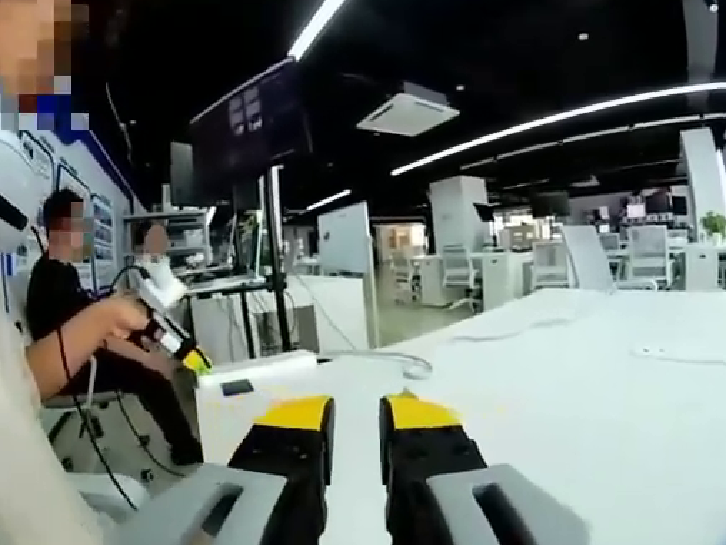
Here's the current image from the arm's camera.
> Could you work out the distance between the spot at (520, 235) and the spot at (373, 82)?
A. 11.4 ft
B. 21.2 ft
A
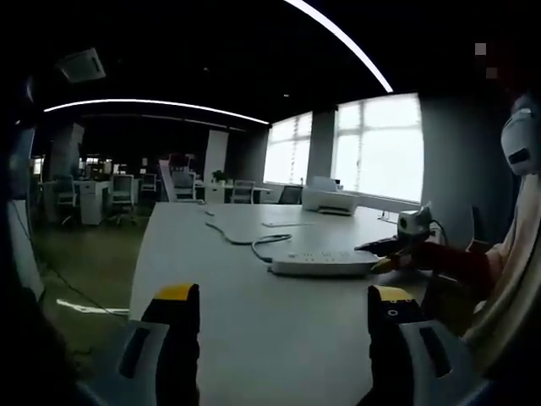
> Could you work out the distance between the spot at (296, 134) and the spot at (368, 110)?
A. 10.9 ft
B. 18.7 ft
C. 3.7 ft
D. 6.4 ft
D
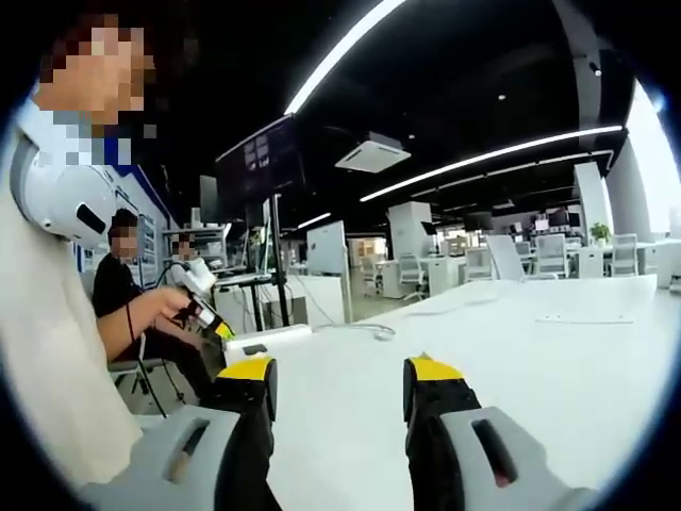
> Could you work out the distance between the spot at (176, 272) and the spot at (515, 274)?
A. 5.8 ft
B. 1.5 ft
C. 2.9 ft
A
